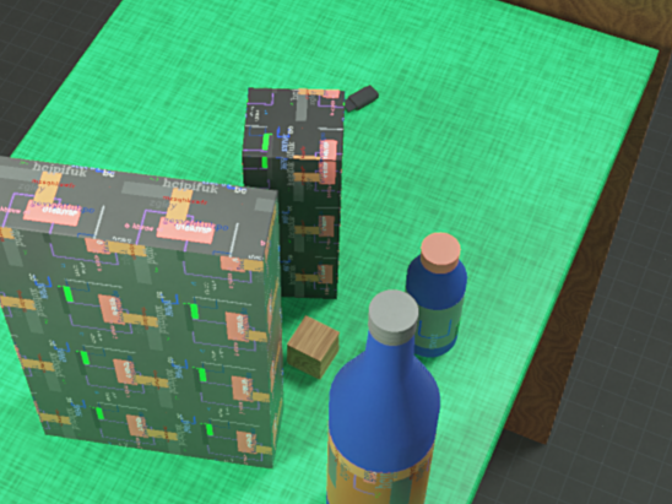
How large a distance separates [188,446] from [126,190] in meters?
0.290

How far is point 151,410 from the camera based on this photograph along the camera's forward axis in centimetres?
106.6

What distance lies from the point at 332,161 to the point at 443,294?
0.477 feet

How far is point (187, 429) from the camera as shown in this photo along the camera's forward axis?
3.561 ft

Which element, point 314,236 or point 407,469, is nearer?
point 407,469

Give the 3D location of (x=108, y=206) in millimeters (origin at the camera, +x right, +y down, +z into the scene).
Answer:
(-146, -29, 891)

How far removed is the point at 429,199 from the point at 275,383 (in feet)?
0.981

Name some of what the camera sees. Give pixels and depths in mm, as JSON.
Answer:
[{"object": "cube", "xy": [313, 347], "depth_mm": 1149}, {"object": "bottle", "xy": [381, 432], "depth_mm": 921}, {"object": "box", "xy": [140, 305], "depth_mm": 938}]

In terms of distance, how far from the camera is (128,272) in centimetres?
90.5

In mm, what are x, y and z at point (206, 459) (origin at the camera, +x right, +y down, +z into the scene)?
(-105, 168, 1125)

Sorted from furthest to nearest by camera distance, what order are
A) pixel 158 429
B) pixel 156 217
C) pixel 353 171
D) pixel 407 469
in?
pixel 353 171 → pixel 158 429 → pixel 407 469 → pixel 156 217

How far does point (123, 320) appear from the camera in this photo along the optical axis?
0.958 m

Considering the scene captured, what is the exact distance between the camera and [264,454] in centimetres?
110.1

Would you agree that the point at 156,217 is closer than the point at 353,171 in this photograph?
Yes

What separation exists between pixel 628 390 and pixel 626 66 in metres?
0.952

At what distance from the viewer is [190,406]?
3.448ft

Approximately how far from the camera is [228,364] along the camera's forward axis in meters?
0.988

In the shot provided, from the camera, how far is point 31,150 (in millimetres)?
1300
